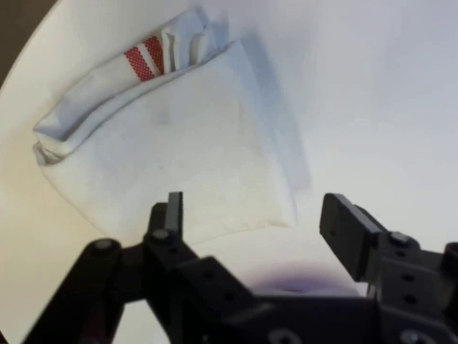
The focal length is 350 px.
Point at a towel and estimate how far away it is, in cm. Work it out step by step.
Pixel: (158, 139)
Endpoints: (48, 180), (263, 111)
Size in the image = √((263 − 48)² + (180 − 111)²) = 226 px
Actual size ≈ 18.4 cm
Depth = focal length × actual size / size in the image = 350 × 18.4 / 226 = 28.5 cm
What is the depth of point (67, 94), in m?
0.275
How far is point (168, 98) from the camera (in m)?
0.270
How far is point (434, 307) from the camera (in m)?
0.086
